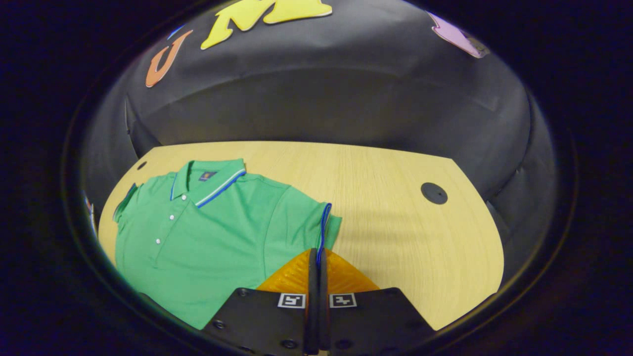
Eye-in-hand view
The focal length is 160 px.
Question: Which object, the point at (330, 81) or the point at (339, 201), has more distance to the camera? Return JSON.
Answer: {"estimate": "point at (330, 81)"}

Question: Which of the point at (217, 104) and the point at (292, 213) is at the greater distance from the camera? Return JSON.
Answer: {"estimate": "point at (217, 104)"}

Question: Tell me the distance between the camera and the point at (219, 216). Give it in cm. Return JSON.
Answer: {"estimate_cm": 18.4}

Question: How far from the camera would you say the point at (404, 214) is in cm? Return JSON.
Answer: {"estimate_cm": 18.8}

